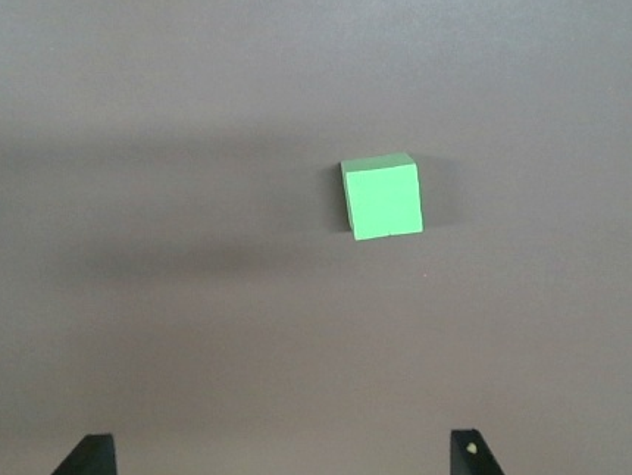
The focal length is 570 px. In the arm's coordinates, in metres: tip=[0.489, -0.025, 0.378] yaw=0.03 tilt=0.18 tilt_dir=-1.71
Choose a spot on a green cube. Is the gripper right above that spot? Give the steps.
Green cube: at (379, 194)
Going straight down, the gripper lands at: (318, 176)
Offset right in the image ≈ 0.053 m
Offset up in the image ≈ -0.005 m
Image right, in the arm's axes = (cos(yaw), sin(yaw)) = (cos(0.03), sin(0.03)) = (1.000, 0.030)
Image up, in the arm's axes = (-sin(yaw), cos(yaw)) = (-0.030, 1.000)
Move = offset right × image right + offset up × image up = 0.053 × (1.000, 0.030) + (-0.005) × (-0.030, 1.000) = (0.053, -0.003) m
New position = tip + move = (0.489, -0.025) + (0.053, -0.003) = (0.542, -0.028) m
Distance to move = √(0.053² + (-0.003)²) = 0.053 m
Lined up (within 0.02 m)? 0.053 ≥ 0.02, so no
